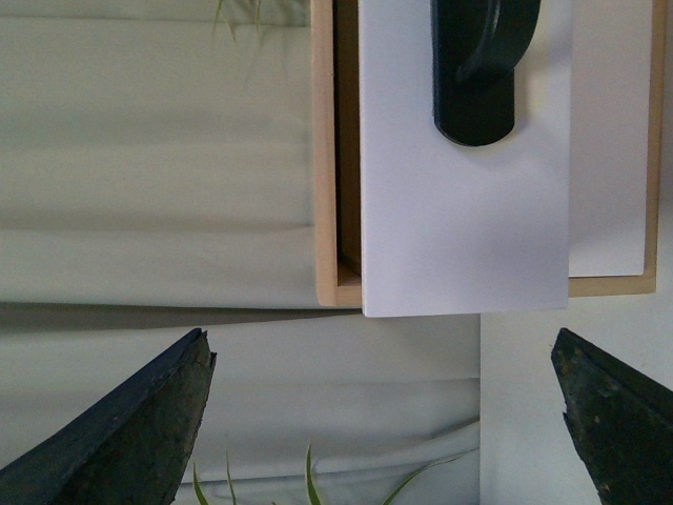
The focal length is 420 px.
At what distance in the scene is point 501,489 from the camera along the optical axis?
1.559ft

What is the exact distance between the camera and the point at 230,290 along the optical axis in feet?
1.539

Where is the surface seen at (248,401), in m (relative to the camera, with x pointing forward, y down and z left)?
(0.469, 0.160, 0.098)

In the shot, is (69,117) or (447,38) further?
(69,117)

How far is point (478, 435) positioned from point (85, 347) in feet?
1.544

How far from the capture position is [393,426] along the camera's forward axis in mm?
508

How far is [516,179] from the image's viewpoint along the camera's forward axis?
14.9 cm

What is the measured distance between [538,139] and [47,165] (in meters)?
0.495

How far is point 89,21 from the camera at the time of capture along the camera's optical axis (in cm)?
43.4

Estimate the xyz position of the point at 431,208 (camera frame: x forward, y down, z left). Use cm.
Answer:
(14.8, -1.7, -3.4)

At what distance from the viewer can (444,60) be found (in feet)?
0.462

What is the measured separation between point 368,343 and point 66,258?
346 millimetres

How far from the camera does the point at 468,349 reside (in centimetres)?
51.8

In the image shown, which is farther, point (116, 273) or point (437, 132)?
point (116, 273)

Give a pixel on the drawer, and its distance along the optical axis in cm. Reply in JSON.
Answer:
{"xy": [463, 210], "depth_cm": 14.9}

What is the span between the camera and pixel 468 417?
0.529m

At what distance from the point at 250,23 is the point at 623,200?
395 mm

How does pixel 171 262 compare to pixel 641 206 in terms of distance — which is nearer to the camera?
pixel 641 206
